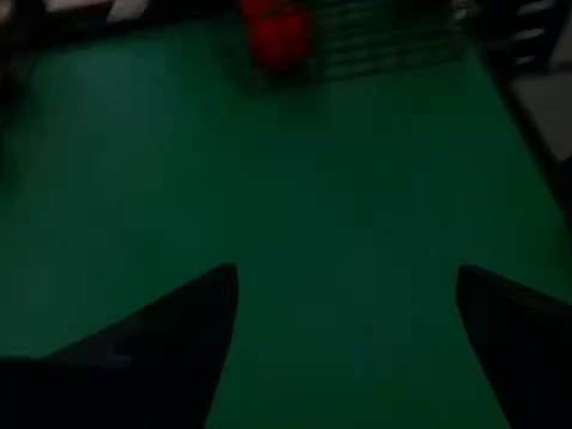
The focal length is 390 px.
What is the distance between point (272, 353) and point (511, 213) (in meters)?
0.207

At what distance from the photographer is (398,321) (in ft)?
0.843

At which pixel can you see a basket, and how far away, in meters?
[340, 43], 0.454 meters

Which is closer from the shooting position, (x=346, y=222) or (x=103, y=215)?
(x=346, y=222)

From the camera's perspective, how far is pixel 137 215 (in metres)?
0.362

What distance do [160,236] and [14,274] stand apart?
5.14 inches

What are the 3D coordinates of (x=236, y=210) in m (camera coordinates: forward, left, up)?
(0.342, 0.042, 0.004)

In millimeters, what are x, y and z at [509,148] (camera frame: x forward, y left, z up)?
(318, -194, 57)

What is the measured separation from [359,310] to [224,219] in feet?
0.462

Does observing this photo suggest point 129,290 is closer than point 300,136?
Yes

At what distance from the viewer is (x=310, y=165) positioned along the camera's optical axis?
0.354 metres

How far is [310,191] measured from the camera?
337mm

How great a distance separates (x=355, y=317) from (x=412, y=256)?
6.3cm

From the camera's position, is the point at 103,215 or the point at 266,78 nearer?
the point at 103,215

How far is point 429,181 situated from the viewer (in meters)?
0.316

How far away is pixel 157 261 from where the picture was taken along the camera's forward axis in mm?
328

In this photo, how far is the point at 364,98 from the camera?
1.285 feet

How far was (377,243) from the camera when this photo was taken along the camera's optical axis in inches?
11.56
